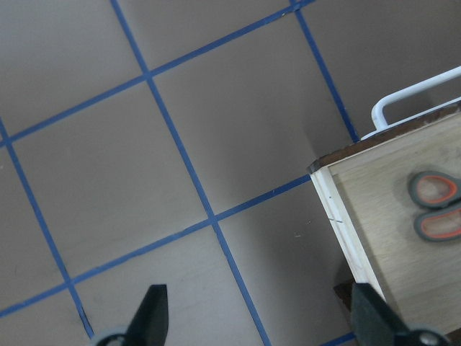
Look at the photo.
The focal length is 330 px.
1. Move the jaws to point at the white handle: how far each way?
141 mm to the right and 91 mm up
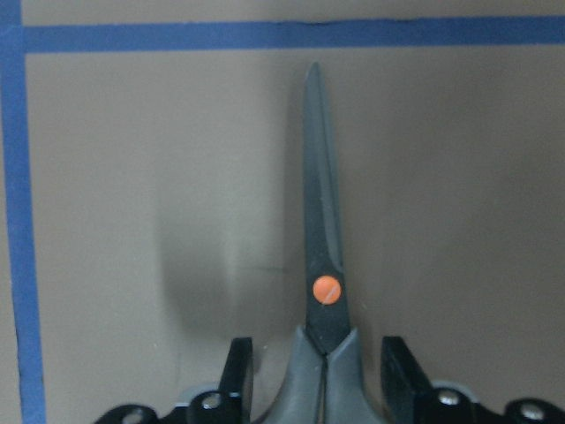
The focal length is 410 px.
2. Move the jaws to point at the blade near <327, 317>: how far each way?
3 mm to the right and 21 mm up
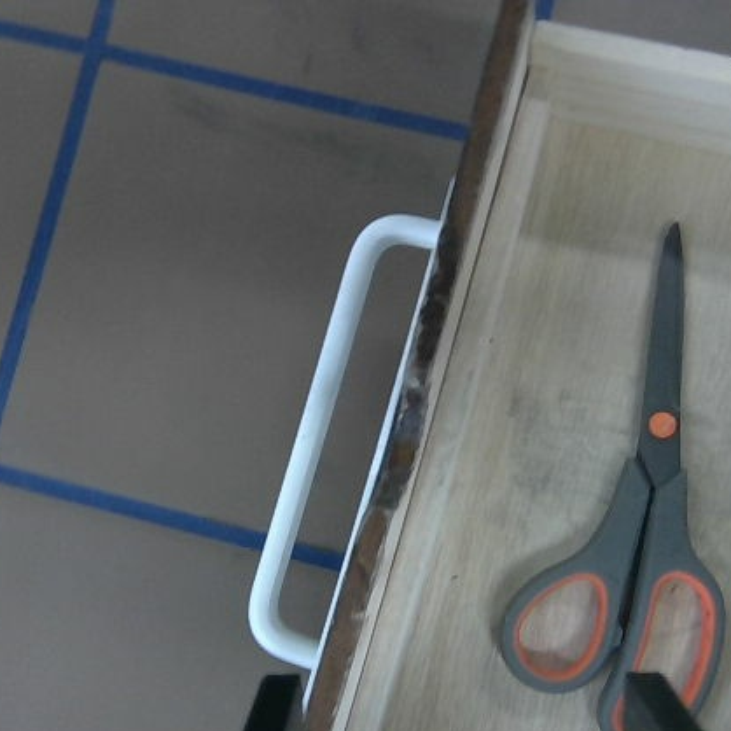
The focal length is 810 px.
3. Move the jaws to point at the blade near <660, 453>: how far each way?
87 mm to the right and 30 mm up
